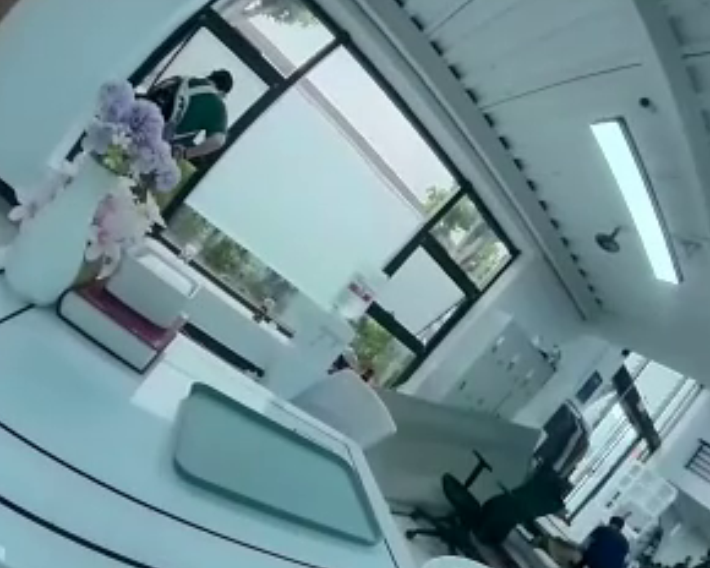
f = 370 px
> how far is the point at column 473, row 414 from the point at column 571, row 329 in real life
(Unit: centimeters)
Roughly 184.1 cm in a straight line.
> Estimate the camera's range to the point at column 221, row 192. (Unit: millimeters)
Approximately 3213 mm.
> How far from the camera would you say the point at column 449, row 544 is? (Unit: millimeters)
2200 mm.
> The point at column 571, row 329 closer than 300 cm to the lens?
no
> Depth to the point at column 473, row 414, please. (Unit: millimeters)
Maybe 2980 mm.
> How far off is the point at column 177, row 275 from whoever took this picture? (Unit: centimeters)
That's 69.7 cm.
